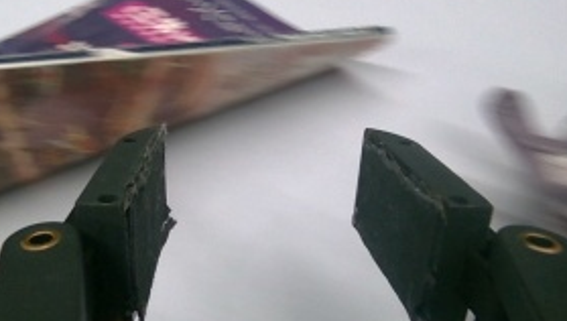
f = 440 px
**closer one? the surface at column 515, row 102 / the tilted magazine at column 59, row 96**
the tilted magazine at column 59, row 96

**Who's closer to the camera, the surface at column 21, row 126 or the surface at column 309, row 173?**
the surface at column 21, row 126

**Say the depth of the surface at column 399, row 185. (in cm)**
9cm

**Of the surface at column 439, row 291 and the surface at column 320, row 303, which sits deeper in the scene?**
the surface at column 320, row 303

